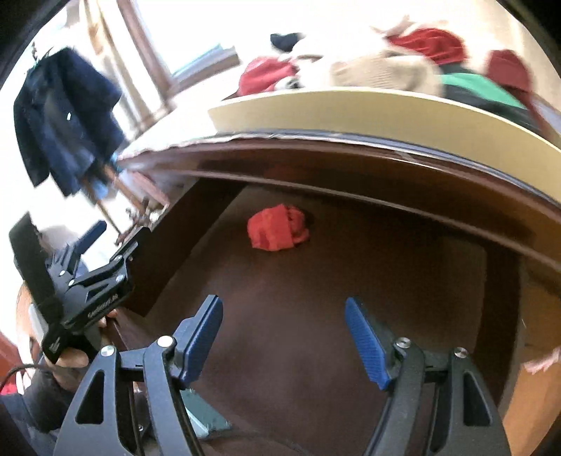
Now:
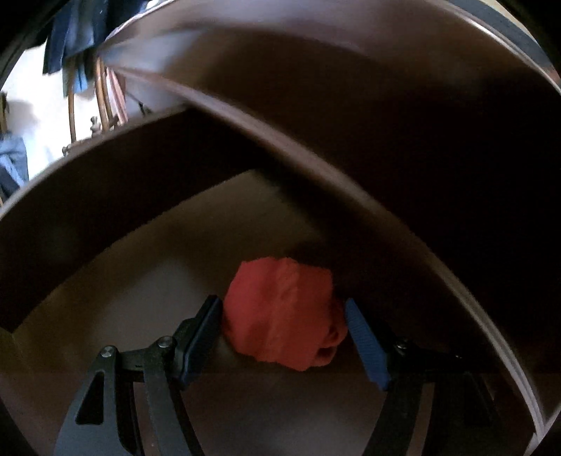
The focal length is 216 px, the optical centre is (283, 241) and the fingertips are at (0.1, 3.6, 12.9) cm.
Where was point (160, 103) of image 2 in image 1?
[184, 179]
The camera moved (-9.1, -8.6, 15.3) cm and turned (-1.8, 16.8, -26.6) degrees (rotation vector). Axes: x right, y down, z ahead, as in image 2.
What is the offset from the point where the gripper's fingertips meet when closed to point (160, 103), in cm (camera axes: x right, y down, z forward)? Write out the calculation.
Same point in image 1: (184, 179)
Lens distortion: too large to triangulate
Depth ~ 15.9 cm
Right of the camera ~ -12.4 cm
Down from the camera ~ -13.9 cm
From the fingertips = (right, down, depth) - fingertips = (-12.4, -13.9, 15.9) - (0.1, 3.6, 12.9) = (-12.5, -17.5, 3.0) cm
Between the fingers? no
